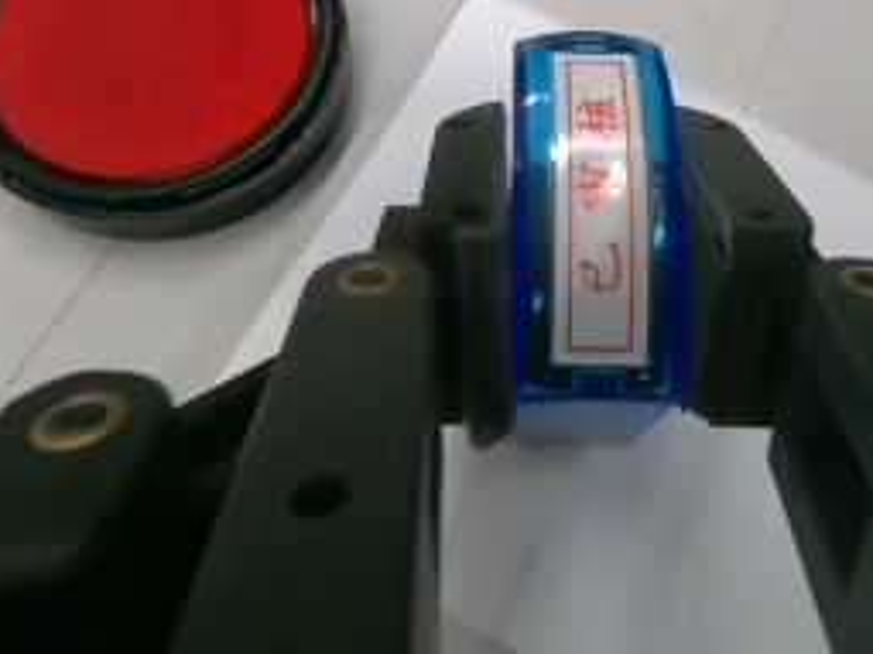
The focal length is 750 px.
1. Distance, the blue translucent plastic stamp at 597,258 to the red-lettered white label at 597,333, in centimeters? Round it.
About 1cm.
